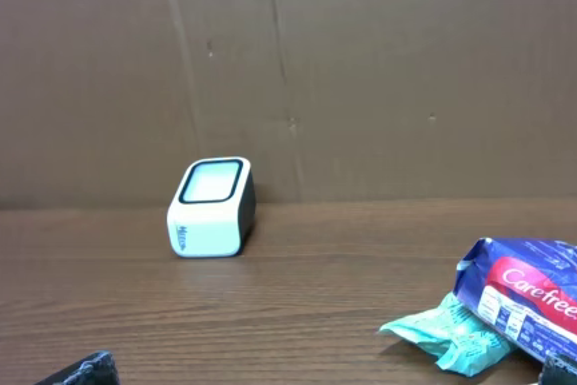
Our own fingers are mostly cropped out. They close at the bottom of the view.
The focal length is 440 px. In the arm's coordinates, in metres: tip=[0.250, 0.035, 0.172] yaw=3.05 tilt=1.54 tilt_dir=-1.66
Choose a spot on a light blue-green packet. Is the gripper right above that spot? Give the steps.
Light blue-green packet: pixel (444, 330)
Spot straight below the gripper: below the image
Gap right in the image ≈ 0.075 m
Gap up in the image ≈ 0.191 m
Image right, in the arm's axes = (cos(yaw), sin(yaw)) = (cos(3.05), sin(3.05)) = (-0.996, 0.091)
Image up, in the arm's axes = (-sin(yaw), cos(yaw)) = (-0.091, -0.996)
Move = gap right × image right + gap up × image up = 0.075 × (-0.996, 0.091) + 0.191 × (-0.091, -0.996) = (-0.092, -0.183) m
New position = tip + move = (0.250, 0.035) + (-0.092, -0.183) = (0.158, -0.148) m
Distance to move = √((-0.092)² + (-0.183)²) = 0.205 m
Lined up (within 0.02 m)? 0.205 ≥ 0.02, so no
